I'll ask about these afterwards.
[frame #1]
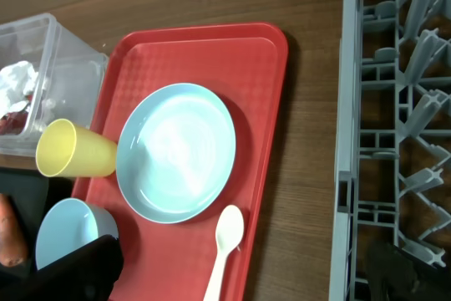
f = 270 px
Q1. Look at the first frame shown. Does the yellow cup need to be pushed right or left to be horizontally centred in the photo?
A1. right

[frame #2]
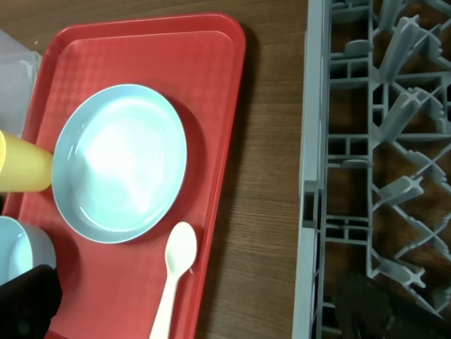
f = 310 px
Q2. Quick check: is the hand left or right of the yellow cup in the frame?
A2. right

